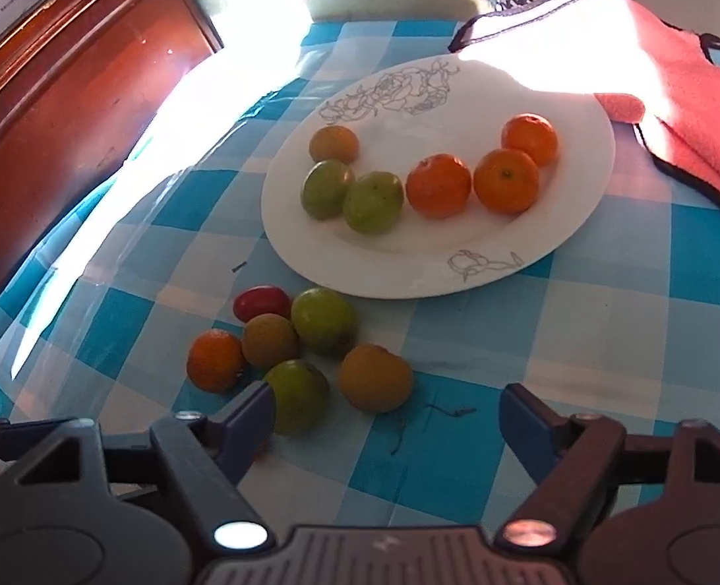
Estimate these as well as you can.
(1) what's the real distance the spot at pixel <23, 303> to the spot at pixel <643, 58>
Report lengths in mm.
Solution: Somewhere around 516 mm.
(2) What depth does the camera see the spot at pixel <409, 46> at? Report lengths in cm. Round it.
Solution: The spot at pixel <409, 46> sits about 38 cm away.
